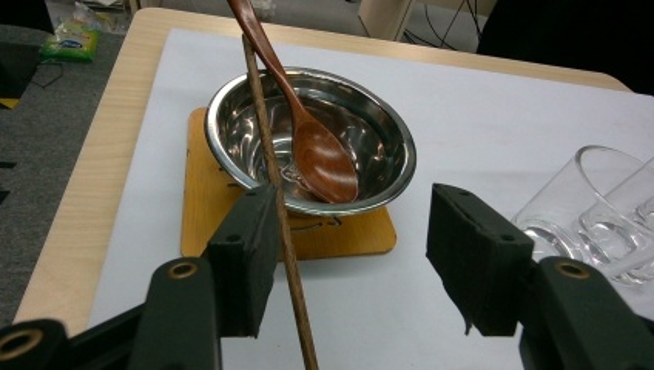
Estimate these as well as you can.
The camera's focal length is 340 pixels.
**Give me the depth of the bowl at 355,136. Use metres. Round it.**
roughly 0.26 metres

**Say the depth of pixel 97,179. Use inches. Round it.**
roughly 9 inches

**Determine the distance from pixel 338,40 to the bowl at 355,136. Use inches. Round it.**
roughly 10 inches

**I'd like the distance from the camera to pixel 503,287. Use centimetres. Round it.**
roughly 7 centimetres

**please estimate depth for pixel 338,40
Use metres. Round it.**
roughly 0.46 metres

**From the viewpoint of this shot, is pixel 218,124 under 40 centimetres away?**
yes

